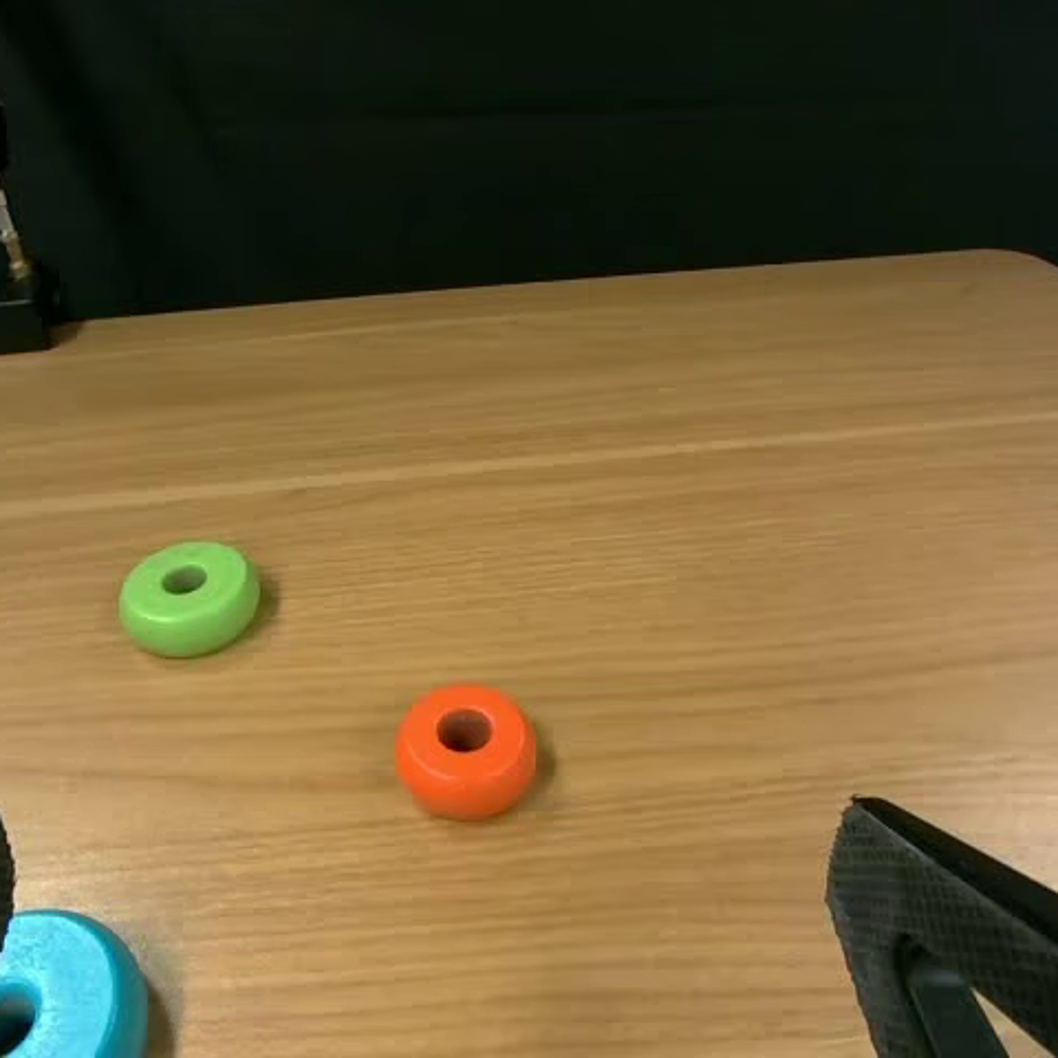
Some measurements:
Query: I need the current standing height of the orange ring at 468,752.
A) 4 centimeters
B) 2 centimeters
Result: B) 2 centimeters
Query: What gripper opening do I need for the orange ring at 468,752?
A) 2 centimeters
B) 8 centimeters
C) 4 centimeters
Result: C) 4 centimeters
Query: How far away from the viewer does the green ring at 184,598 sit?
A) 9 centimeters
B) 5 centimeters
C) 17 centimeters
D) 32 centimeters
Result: D) 32 centimeters
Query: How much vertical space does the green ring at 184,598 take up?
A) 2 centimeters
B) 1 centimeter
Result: A) 2 centimeters
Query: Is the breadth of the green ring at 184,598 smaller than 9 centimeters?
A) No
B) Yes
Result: B) Yes
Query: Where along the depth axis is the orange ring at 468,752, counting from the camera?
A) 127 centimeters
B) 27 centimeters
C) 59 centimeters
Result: B) 27 centimeters
